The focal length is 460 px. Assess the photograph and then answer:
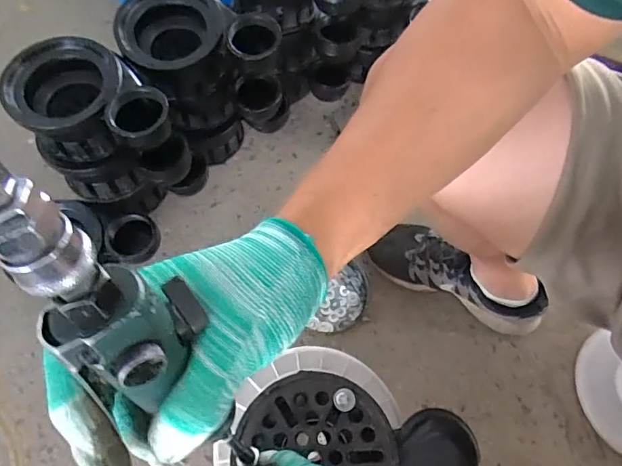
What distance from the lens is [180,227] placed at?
2.577 ft

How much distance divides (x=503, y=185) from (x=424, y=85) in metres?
0.155

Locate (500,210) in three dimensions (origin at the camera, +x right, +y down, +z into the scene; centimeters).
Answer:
(17.0, -2.0, 40.9)

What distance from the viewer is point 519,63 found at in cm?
28.2

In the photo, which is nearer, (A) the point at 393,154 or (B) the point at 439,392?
(A) the point at 393,154

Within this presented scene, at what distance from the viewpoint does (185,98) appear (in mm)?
685

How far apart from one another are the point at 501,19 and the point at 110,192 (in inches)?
23.03

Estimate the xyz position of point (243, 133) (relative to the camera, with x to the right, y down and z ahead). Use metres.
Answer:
(-0.125, -0.184, 0.844)

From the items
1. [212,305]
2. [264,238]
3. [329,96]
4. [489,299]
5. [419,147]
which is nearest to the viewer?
[212,305]

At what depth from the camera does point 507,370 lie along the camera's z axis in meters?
0.712

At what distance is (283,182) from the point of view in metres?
0.830

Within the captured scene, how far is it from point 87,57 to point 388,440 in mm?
589

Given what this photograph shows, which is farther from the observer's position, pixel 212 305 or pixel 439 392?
pixel 439 392

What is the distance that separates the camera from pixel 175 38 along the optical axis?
677mm

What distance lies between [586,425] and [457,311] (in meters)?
0.240

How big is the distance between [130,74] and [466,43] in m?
0.463

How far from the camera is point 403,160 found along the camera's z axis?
272 mm

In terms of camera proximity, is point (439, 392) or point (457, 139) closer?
point (457, 139)

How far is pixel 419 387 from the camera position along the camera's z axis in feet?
2.298

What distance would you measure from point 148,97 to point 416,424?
0.488 meters

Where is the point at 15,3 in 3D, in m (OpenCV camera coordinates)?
(-0.607, -0.471, 0.939)

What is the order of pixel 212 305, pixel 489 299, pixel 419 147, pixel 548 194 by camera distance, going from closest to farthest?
pixel 212 305, pixel 419 147, pixel 548 194, pixel 489 299

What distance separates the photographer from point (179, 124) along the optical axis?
753 millimetres
